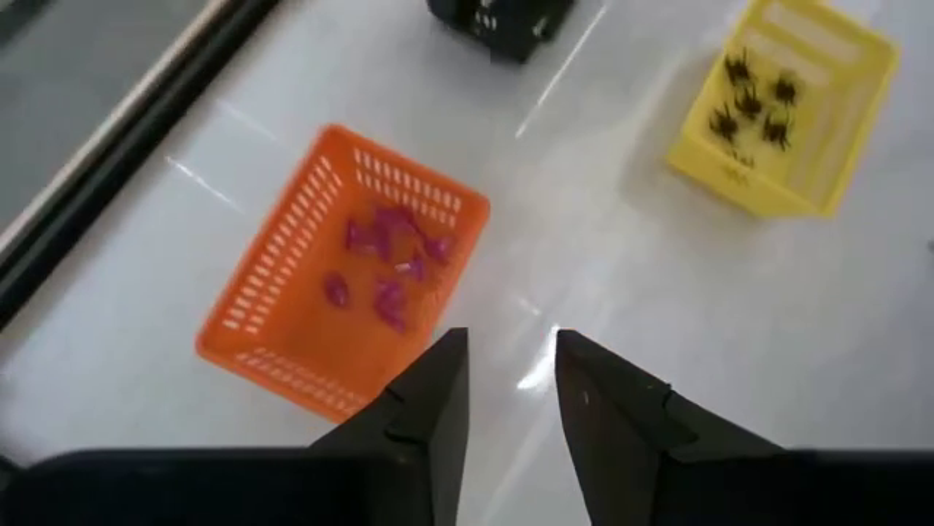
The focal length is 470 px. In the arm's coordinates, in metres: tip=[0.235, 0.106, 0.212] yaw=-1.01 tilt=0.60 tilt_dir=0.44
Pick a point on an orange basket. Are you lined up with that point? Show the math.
Orange basket: pixel (323, 352)
Spot straight below the gripper: (461, 375)
Offset right in the picture: about -0.092 m
Offset up in the picture: about 0.014 m
Picture right, in the arm's axes = (cos(yaw), sin(yaw)) = (cos(-1.01), sin(-1.01)) = (0.532, -0.847)
Picture up, in the arm's axes = (-sin(yaw), cos(yaw)) = (0.847, 0.532)
Move = offset right * picture right + offset up * picture up = -0.092 * (0.532, -0.847) + 0.014 * (0.847, 0.532) = (-0.037, 0.085) m
New position = tip + move = (0.235, 0.106) + (-0.037, 0.085) = (0.198, 0.191) m
Length of the move = sqrt((-0.037)^2 + 0.085^2) = 0.093 m
Lined up (within 0.02 m)? 0.093 >= 0.02, so no
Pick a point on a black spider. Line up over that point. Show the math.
Black spider: pixel (724, 124)
Spot straight below the gripper: (461, 375)
Offset right in the picture: about 0.206 m
Offset up in the picture: about 0.191 m
Picture right, in the arm's axes = (cos(yaw), sin(yaw)) = (cos(-1.01), sin(-1.01)) = (0.532, -0.847)
Picture up, in the arm's axes = (-sin(yaw), cos(yaw)) = (0.847, 0.532)
Move = offset right * picture right + offset up * picture up = 0.206 * (0.532, -0.847) + 0.191 * (0.847, 0.532) = (0.271, -0.073) m
New position = tip + move = (0.235, 0.106) + (0.271, -0.073) = (0.506, 0.033) m
Length of the move = sqrt(0.271^2 + (-0.073)^2) = 0.281 m
Lined up to begin with (within 0.02 m)? 0.281 >= 0.02, so no
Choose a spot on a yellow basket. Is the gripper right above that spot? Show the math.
Yellow basket: pixel (803, 46)
Spot straight below the gripper: (461, 375)
Offset right in the picture: about 0.262 m
Offset up in the picture: about 0.246 m
Picture right, in the arm's axes = (cos(yaw), sin(yaw)) = (cos(-1.01), sin(-1.01)) = (0.532, -0.847)
Picture up, in the arm's axes = (-sin(yaw), cos(yaw)) = (0.847, 0.532)
Move = offset right * picture right + offset up * picture up = 0.262 * (0.532, -0.847) + 0.246 * (0.847, 0.532) = (0.348, -0.091) m
New position = tip + move = (0.235, 0.106) + (0.348, -0.091) = (0.583, 0.015) m
Length of the move = sqrt(0.348^2 + (-0.091)^2) = 0.360 m
Lined up (within 0.02 m)? 0.360 >= 0.02, so no
